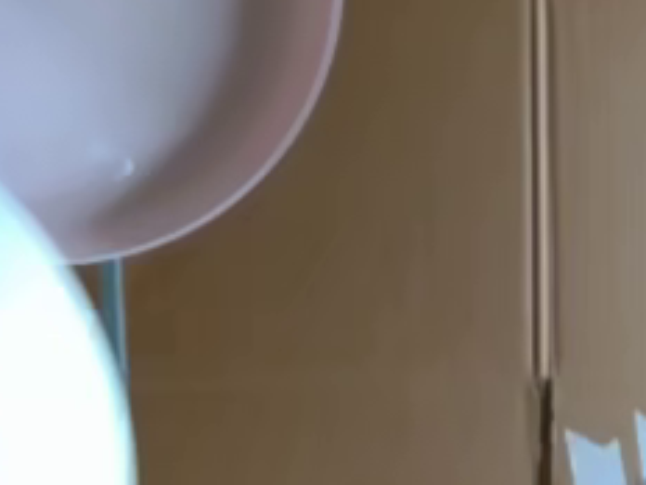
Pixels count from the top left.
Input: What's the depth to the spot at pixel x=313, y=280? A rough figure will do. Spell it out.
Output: Eight hundred ten millimetres
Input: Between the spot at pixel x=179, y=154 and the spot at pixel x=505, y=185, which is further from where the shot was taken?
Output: The spot at pixel x=505, y=185
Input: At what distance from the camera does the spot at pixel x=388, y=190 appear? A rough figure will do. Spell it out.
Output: Eight hundred eleven millimetres
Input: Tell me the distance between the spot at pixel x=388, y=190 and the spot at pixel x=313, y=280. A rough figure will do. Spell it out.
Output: One hundred four millimetres
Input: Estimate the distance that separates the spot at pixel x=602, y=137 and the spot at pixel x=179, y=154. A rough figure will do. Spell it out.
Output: Six hundred six millimetres
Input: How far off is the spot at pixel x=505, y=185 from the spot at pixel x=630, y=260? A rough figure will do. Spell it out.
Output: One hundred thirty-nine millimetres
